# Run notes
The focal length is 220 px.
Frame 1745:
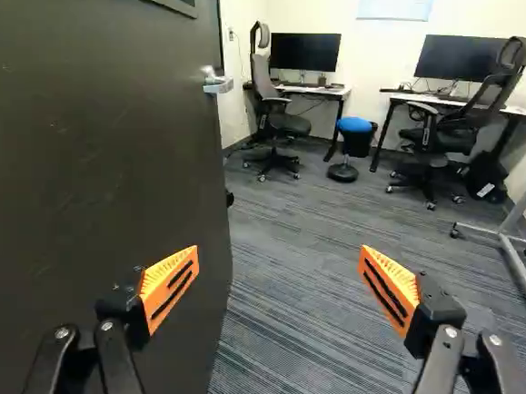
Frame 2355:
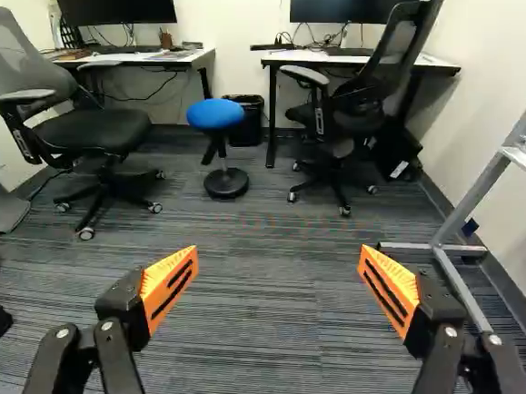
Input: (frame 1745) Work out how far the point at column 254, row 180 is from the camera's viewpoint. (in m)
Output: 2.2
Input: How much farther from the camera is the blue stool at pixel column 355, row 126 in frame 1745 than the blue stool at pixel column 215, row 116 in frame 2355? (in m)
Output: 0.7
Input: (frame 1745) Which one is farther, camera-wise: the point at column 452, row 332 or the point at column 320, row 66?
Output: point at column 320, row 66
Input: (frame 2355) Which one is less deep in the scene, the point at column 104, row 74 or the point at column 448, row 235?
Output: point at column 448, row 235
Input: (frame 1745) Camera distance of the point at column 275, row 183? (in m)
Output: 2.2
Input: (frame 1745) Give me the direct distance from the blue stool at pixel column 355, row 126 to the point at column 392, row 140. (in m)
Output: 1.2
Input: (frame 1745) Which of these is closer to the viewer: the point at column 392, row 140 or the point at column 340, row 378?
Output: point at column 340, row 378
